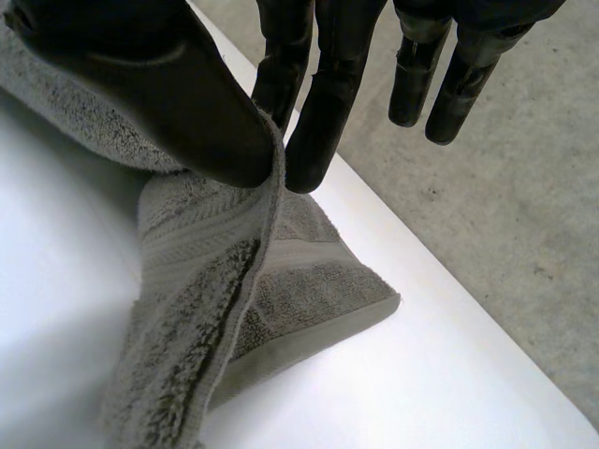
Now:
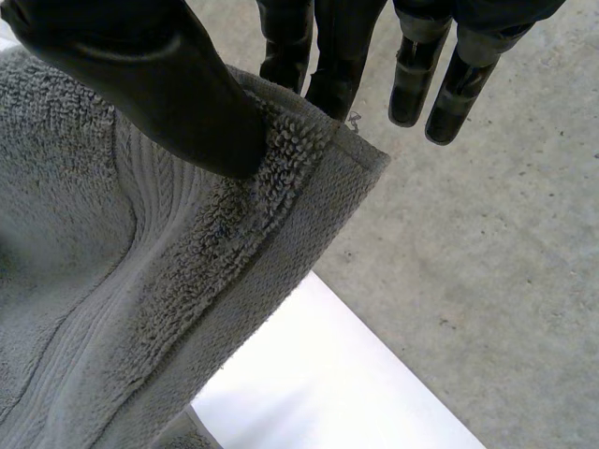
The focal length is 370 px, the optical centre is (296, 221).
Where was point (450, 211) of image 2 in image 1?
[566, 148]
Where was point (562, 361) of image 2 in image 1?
out of view
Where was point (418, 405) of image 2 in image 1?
[506, 353]
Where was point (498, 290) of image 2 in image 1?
out of view
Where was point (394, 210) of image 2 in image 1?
[495, 144]
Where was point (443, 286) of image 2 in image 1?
[543, 232]
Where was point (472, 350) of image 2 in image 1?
[569, 302]
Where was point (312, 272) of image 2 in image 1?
[388, 209]
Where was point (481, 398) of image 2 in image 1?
[572, 352]
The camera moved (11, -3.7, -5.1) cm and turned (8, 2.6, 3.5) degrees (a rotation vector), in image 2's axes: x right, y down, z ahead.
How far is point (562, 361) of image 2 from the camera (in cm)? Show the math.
In image 1: out of view, so can't triangulate
Estimated depth ~ 54.7 cm
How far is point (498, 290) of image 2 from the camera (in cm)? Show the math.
In image 1: out of view, so can't triangulate
Estimated depth ~ 58.7 cm
